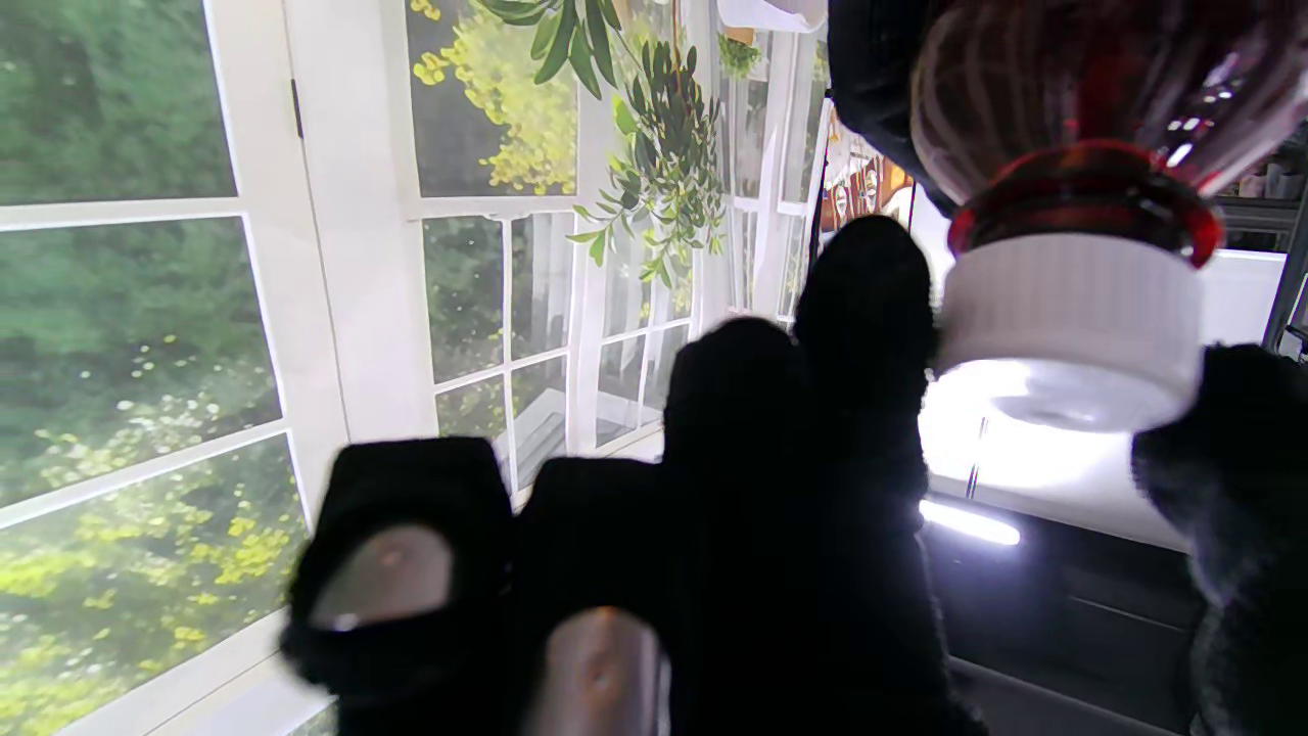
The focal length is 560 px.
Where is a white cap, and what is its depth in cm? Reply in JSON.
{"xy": [1069, 318], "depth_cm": 9.1}
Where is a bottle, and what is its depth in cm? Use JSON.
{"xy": [1101, 105], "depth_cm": 9.8}
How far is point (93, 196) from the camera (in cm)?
32.0
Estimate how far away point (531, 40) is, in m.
0.53
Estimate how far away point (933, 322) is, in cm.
10.7
